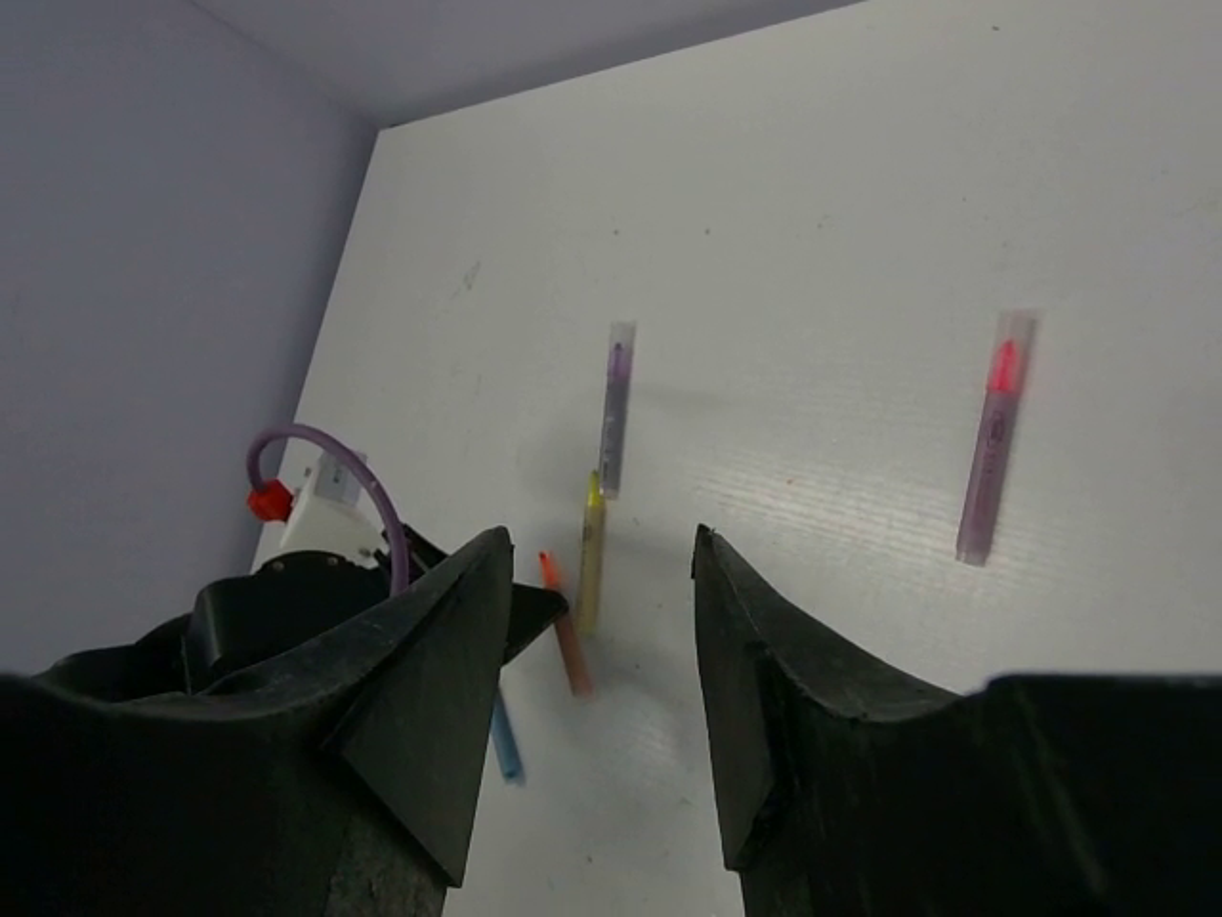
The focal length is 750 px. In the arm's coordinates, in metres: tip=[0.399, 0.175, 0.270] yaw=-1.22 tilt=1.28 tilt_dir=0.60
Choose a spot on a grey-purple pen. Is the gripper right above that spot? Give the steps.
Grey-purple pen: pixel (1016, 329)
Spot straight below the gripper: (983, 636)
Gap right in the image ≈ 0.035 m
Gap up in the image ≈ 0.140 m
Image right, in the arm's axes = (cos(yaw), sin(yaw)) = (cos(-1.22), sin(-1.22)) = (0.344, -0.939)
Image up, in the arm's axes = (-sin(yaw), cos(yaw)) = (0.939, 0.344)
Move = gap right × image right + gap up × image up = 0.035 × (0.344, -0.939) + 0.140 × (0.939, 0.344) = (0.143, 0.015) m
Target = tip + move = (0.399, 0.175) + (0.143, 0.015) = (0.542, 0.190) m
Length of the move = √(0.143² + 0.015²) = 0.144 m
Lined up (within 0.02 m)? 0.144 ≥ 0.02, so no
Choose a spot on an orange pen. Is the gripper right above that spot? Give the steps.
Orange pen: pixel (566, 635)
Spot straight below the gripper: (983, 636)
Gap right in the image ≈ -0.255 m
Gap up in the image ≈ 0.012 m
Image right, in the arm's axes = (cos(yaw), sin(yaw)) = (cos(-1.22), sin(-1.22)) = (0.344, -0.939)
Image up, in the arm's axes = (-sin(yaw), cos(yaw)) = (0.939, 0.344)
Move = gap right × image right + gap up × image up = -0.255 × (0.344, -0.939) + 0.012 × (0.939, 0.344) = (-0.076, 0.244) m
Target = tip + move = (0.399, 0.175) + (-0.076, 0.244) = (0.323, 0.419) m
Length of the move = √((-0.076)² + 0.244²) = 0.256 m
Lined up (within 0.02 m)? 0.256 ≥ 0.02, so no
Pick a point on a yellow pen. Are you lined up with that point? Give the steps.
Yellow pen: pixel (596, 511)
Spot straight below the gripper: (983, 636)
Gap right in the image ≈ -0.228 m
Gap up in the image ≈ 0.091 m
Image right, in the arm's axes = (cos(yaw), sin(yaw)) = (cos(-1.22), sin(-1.22)) = (0.344, -0.939)
Image up, in the arm's axes = (-sin(yaw), cos(yaw)) = (0.939, 0.344)
Move = gap right × image right + gap up × image up = -0.228 × (0.344, -0.939) + 0.091 × (0.939, 0.344) = (0.007, 0.245) m
Target = tip + move = (0.399, 0.175) + (0.007, 0.245) = (0.406, 0.420) m
Length of the move = √(0.007² + 0.245²) = 0.245 m
Lined up (within 0.02 m)? 0.245 ≥ 0.02, so no
